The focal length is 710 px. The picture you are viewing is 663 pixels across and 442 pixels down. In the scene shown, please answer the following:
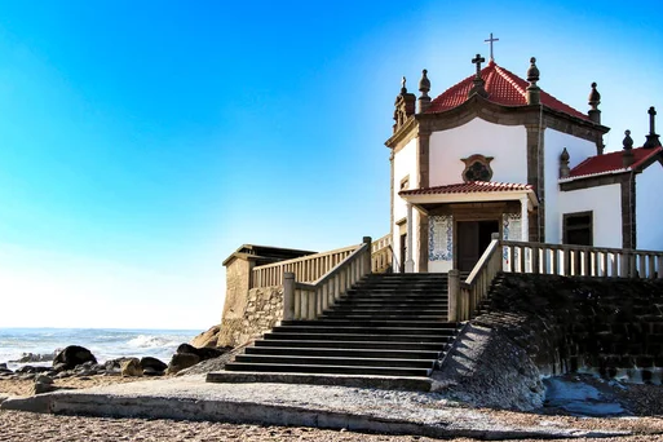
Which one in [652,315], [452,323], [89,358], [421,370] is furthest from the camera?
[89,358]

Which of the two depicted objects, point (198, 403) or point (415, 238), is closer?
point (198, 403)

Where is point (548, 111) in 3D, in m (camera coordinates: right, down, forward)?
(6.55, -3.29, 21.42)

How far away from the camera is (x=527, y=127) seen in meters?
21.2

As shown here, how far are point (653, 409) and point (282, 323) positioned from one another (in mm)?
6875

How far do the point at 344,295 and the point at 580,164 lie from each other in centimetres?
1019

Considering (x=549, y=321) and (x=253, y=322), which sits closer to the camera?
(x=549, y=321)

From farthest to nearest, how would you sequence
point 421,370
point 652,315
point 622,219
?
point 622,219 > point 652,315 > point 421,370

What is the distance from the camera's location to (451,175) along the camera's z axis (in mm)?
21618

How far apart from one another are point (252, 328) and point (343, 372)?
32.1ft

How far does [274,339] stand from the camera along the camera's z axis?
13518mm

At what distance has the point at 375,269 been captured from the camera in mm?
21228

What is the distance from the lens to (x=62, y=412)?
9.90m

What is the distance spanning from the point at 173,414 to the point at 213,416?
0.59 m

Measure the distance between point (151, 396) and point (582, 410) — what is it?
21.8 ft

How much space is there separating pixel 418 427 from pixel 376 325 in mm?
5822

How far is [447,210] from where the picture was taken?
68.0 feet

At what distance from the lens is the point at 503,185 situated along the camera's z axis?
64.0 ft

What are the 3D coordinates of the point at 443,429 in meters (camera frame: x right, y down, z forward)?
(1.27, 2.35, 8.00)

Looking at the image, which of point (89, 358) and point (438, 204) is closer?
point (438, 204)

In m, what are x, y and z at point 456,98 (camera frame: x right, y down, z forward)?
(3.96, -3.86, 22.54)

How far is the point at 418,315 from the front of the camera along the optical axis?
47.1ft

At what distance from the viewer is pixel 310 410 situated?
8.81 metres
